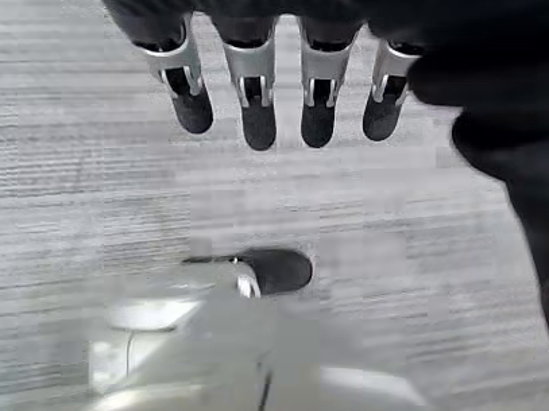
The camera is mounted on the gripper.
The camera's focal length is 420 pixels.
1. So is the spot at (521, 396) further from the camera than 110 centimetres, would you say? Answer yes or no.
No
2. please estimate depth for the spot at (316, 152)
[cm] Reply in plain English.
Looks like 56.8 centimetres.
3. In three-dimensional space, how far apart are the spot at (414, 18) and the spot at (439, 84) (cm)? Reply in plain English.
roughly 1.2 centimetres
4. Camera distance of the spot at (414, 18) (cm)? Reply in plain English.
It's about 6.0 centimetres away.
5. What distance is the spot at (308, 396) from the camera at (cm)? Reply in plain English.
About 10.2 centimetres from the camera.
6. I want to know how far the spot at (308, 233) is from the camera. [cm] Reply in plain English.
Close to 55.7 centimetres.
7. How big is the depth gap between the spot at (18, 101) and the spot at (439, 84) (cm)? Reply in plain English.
Around 45.4 centimetres deeper.
